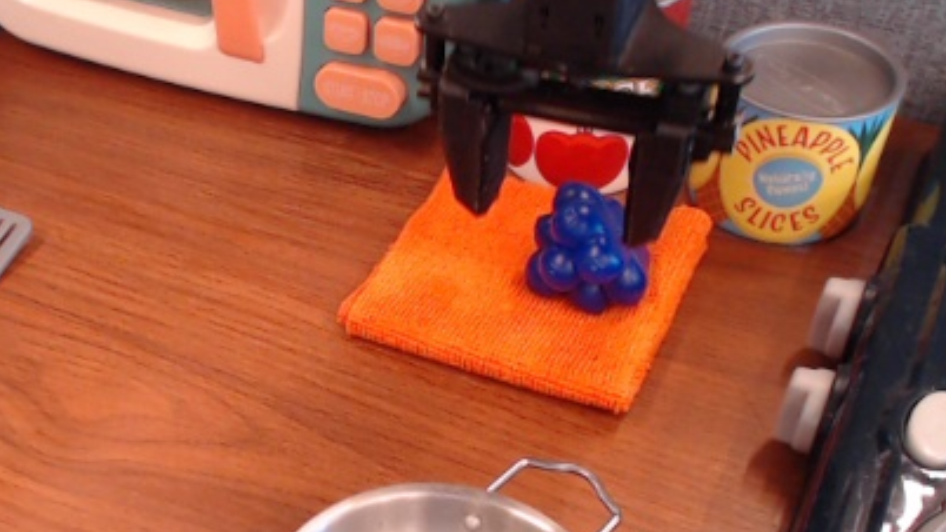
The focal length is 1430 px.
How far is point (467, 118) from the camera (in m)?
0.452
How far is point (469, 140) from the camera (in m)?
0.458
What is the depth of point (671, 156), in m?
0.430
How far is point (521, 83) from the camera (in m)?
0.449
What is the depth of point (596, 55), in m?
0.419
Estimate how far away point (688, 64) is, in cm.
41.8
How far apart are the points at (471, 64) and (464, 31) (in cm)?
1.2
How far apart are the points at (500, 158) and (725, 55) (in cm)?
8.8
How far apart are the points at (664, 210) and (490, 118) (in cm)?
6.3
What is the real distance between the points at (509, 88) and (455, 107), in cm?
1.8
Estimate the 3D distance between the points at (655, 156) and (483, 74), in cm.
6.1
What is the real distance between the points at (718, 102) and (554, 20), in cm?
5.5
